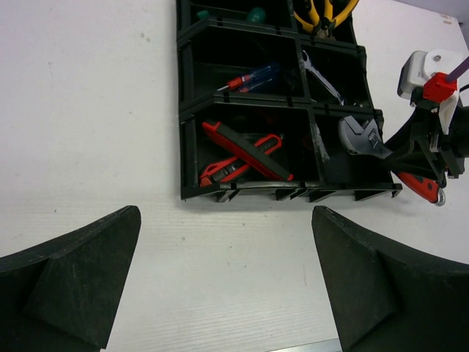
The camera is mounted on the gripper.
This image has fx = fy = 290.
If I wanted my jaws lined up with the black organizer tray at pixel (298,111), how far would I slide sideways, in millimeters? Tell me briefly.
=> It's 90mm to the right.
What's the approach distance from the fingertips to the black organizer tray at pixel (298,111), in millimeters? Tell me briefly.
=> Still 236mm.
